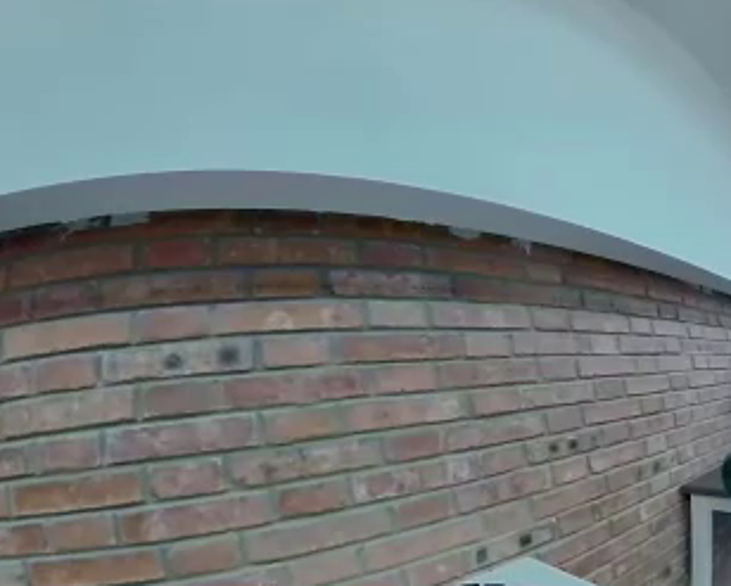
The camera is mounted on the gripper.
<question>What is the depth value of the point at [312, 411]?
Options: 23.4 inches | 10.5 inches | 34.9 inches | 15.6 inches</question>
<answer>23.4 inches</answer>
<question>i need the depth for the point at [706, 549]
Options: 14.4 inches | 22.7 inches</question>
<answer>22.7 inches</answer>
<question>Does the point at [720, 451] appear deeper in the image than the point at [411, 181]?
Options: No | Yes</question>
<answer>Yes</answer>
<question>How far off is the point at [706, 454] from whoever took this picture?
Options: 19.0 inches | 31.1 inches</question>
<answer>31.1 inches</answer>
<question>how far away is the point at [506, 499] from the camera in this shot
Options: 13.0 inches | 23.4 inches</question>
<answer>23.4 inches</answer>
<question>distance from camera to the point at [378, 409]?
Options: 7.9 inches | 24.3 inches | 13.9 inches | 4.5 inches</question>
<answer>24.3 inches</answer>
<question>need distance the point at [312, 411] to the point at [411, 181]
Options: 58.5 inches | 31.0 inches | 110.3 inches | 16.4 inches</question>
<answer>16.4 inches</answer>
